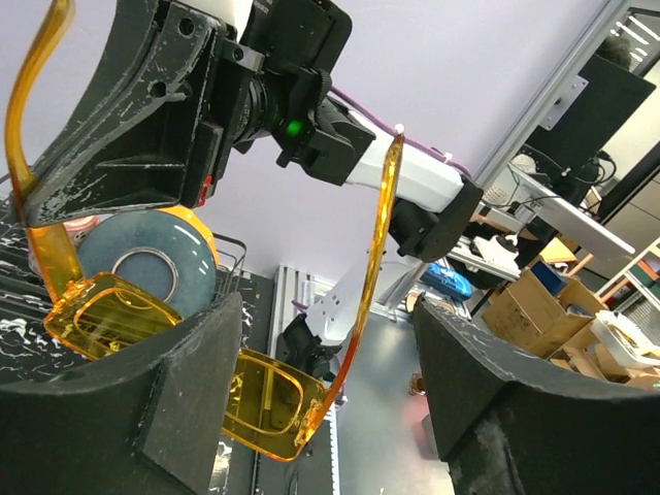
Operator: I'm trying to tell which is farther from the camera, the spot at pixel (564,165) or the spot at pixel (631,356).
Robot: the spot at pixel (631,356)
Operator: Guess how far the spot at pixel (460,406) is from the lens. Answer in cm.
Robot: 9.6 centimetres
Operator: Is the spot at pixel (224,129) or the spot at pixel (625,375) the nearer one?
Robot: the spot at pixel (224,129)
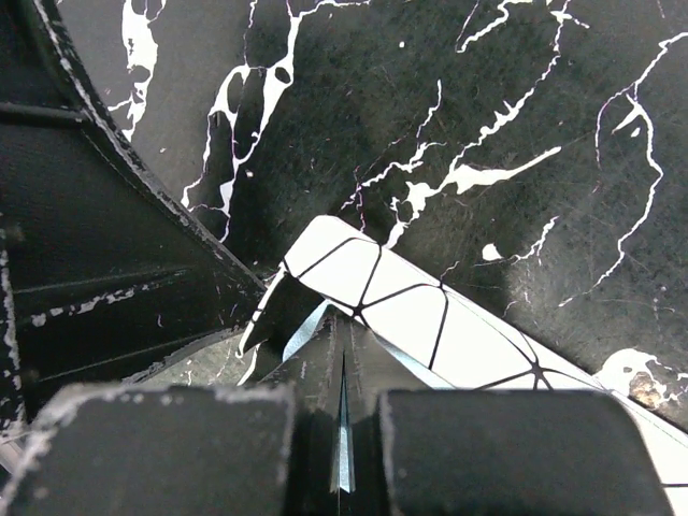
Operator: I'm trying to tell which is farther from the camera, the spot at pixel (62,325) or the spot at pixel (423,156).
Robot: the spot at pixel (423,156)
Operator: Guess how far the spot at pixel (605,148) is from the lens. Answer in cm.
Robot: 13.0 centimetres
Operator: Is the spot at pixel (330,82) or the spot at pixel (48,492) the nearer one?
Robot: the spot at pixel (48,492)
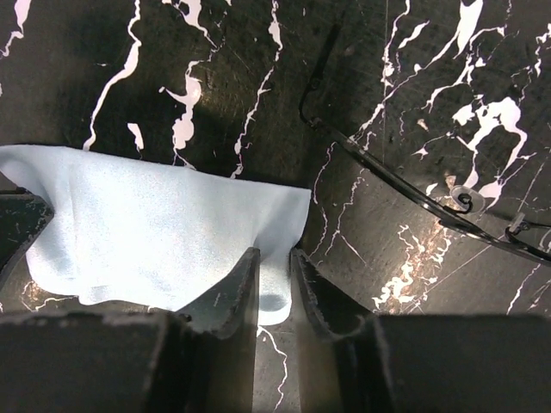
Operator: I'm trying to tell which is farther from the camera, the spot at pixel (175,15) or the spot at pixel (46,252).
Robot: the spot at pixel (46,252)
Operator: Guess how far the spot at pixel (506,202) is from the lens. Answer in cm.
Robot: 13.8 centimetres
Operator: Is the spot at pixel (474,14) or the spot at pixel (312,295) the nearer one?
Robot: the spot at pixel (312,295)
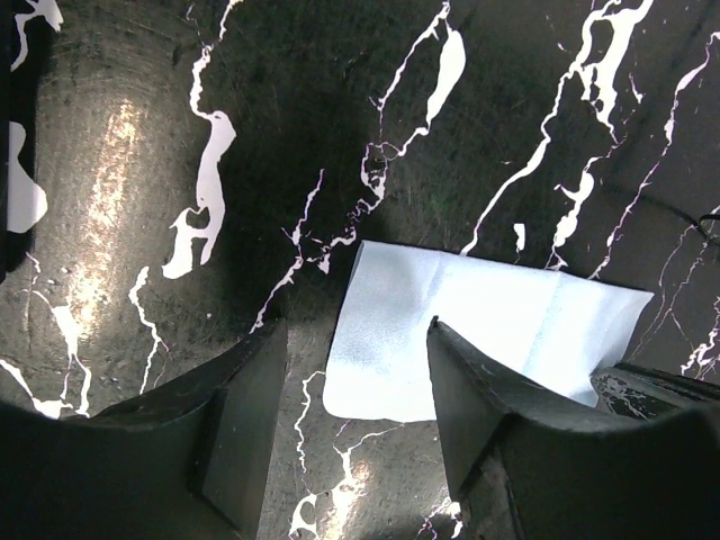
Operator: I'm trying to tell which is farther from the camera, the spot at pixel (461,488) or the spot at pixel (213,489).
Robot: the spot at pixel (461,488)
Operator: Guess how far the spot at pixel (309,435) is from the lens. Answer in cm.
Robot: 17.2 centimetres
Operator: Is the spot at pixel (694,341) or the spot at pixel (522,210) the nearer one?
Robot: the spot at pixel (522,210)
